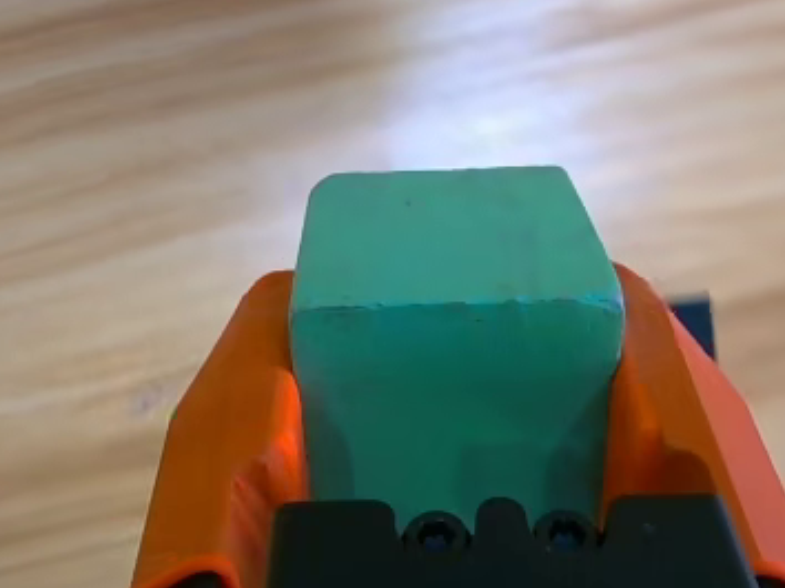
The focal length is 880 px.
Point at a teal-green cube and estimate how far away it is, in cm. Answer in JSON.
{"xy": [457, 296], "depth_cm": 11.0}
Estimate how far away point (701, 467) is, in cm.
9.5
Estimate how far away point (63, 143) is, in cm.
24.0
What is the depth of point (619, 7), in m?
0.241
